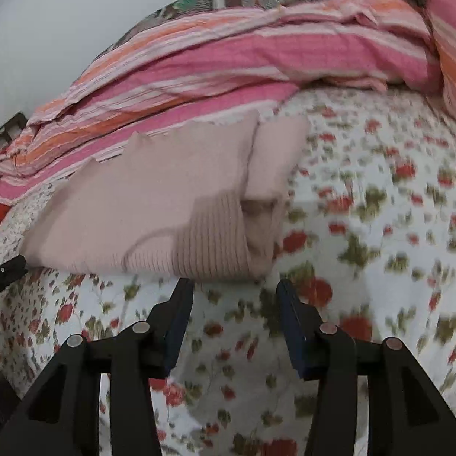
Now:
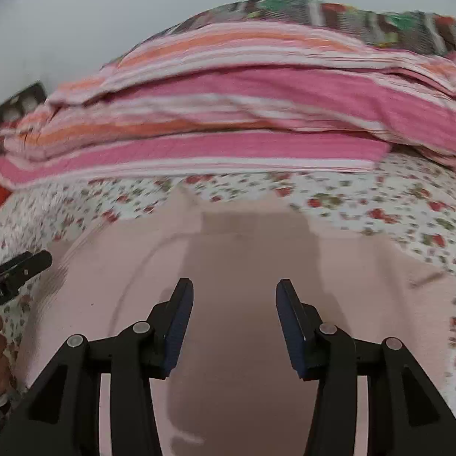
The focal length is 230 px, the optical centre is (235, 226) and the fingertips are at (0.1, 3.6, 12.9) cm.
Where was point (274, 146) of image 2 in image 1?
[192, 113]
